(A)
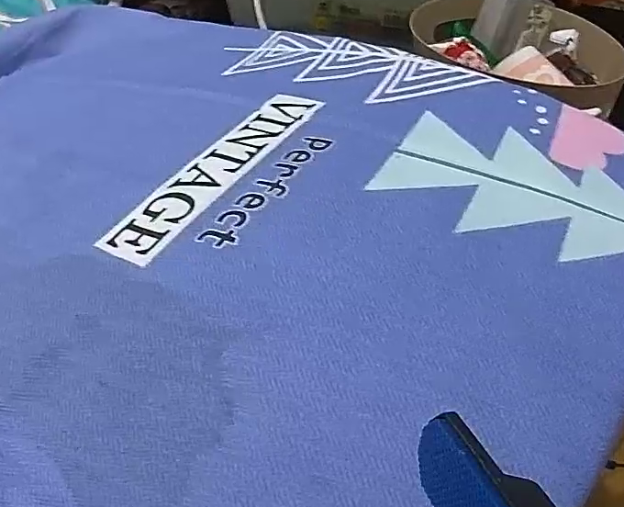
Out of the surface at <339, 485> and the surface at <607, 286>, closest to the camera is the surface at <339, 485>.
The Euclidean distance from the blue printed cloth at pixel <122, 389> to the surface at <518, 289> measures 16.9cm.
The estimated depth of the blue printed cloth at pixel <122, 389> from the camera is 20.3cm.
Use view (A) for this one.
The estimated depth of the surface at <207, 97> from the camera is 38.0cm.
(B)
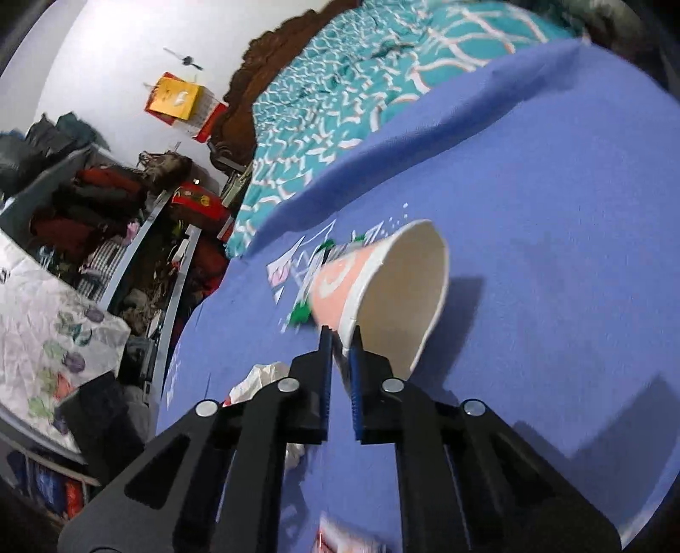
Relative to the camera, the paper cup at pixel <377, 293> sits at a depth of 11.6cm.
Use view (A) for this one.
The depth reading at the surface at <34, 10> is 65.8cm.
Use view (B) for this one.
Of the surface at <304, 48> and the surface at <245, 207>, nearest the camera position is the surface at <245, 207>.
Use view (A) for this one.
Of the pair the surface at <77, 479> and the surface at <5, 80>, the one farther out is the surface at <5, 80>.
